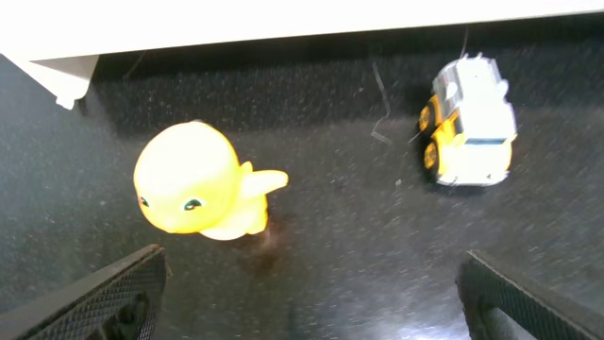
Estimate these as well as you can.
Q: Does the yellow rubber duck near (197, 179) or the spot at pixel (556, 97) sit farther from the camera? Reply in plain English.
A: The spot at pixel (556, 97).
Q: how far between the spot at pixel (412, 157) and the yellow rubber duck near (197, 179)
[mm] Reply in plain English.
A: About 219mm, straight-line.
Q: Report the depth value at the spot at pixel (421, 126). [mm] Reply in plain English.
A: The camera is 316mm from the spot at pixel (421, 126).
Q: What distance separates the spot at pixel (594, 191) from the camera (mm)? Reply in plain English.
A: The camera is 271mm from the spot at pixel (594, 191).
